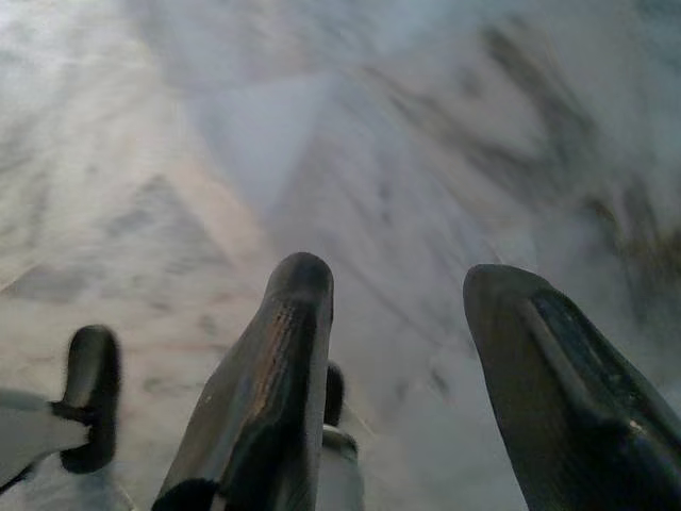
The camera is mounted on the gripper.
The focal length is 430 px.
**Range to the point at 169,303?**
59.9 centimetres

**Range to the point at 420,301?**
61.8 centimetres

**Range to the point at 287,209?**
61.3 centimetres

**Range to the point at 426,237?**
62.6 centimetres

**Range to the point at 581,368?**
6.1 centimetres

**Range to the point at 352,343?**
60.7 centimetres

